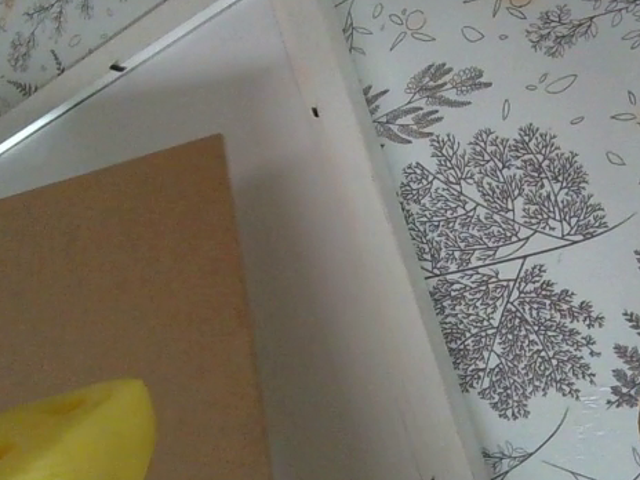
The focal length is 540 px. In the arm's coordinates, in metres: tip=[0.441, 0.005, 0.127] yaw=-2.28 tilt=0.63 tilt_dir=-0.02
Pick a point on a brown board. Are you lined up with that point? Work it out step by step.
Brown board: at (100, 276)
Spot straight below the gripper: (525, 303)
Offset right in the picture ≈ -0.155 m
Offset up in the picture ≈ 0.010 m
Picture right, in the arm's axes = (cos(yaw), sin(yaw)) = (cos(-2.28), sin(-2.28)) = (-0.651, -0.759)
Picture up, in the arm's axes = (-sin(yaw), cos(yaw)) = (0.759, -0.651)
Move = offset right * picture right + offset up * picture up = -0.155 * (-0.651, -0.759) + 0.010 * (0.759, -0.651) = (0.108, 0.111) m
Goal = tip + move = (0.441, 0.005) + (0.108, 0.111) = (0.549, 0.116) m
Length of the move = sqrt(0.108^2 + 0.111^2) = 0.155 m
Lined up (within 0.02 m)? 0.155 >= 0.02, so no
